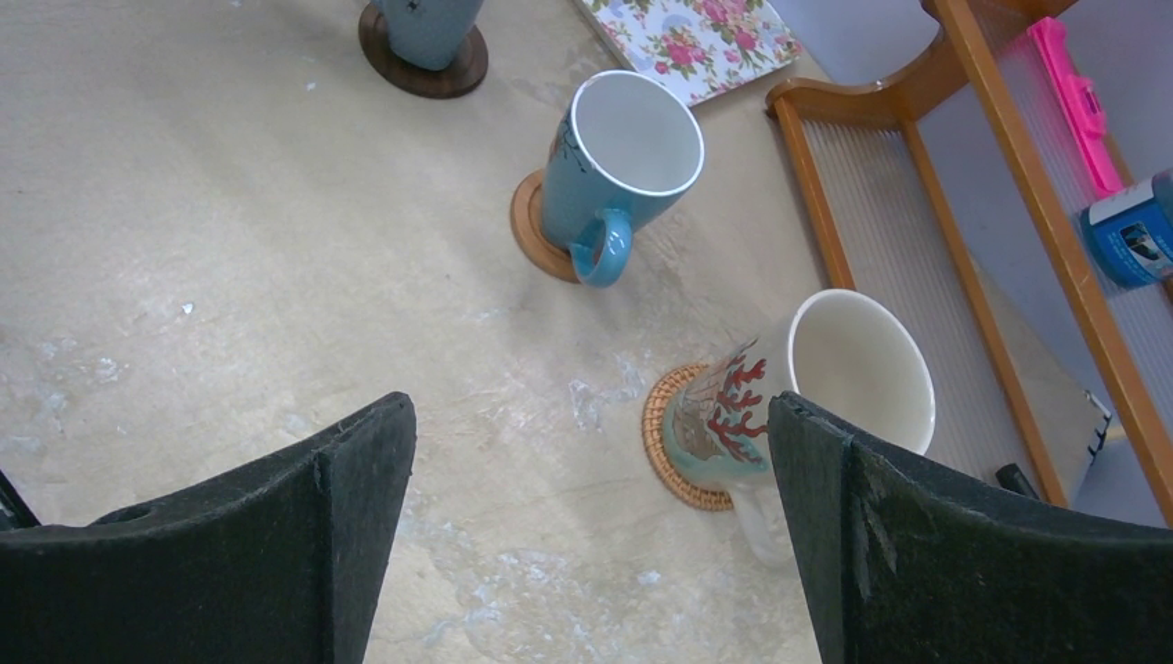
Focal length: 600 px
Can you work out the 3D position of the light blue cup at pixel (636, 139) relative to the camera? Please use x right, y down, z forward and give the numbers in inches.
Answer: (0.9, -4.9, 14.4)
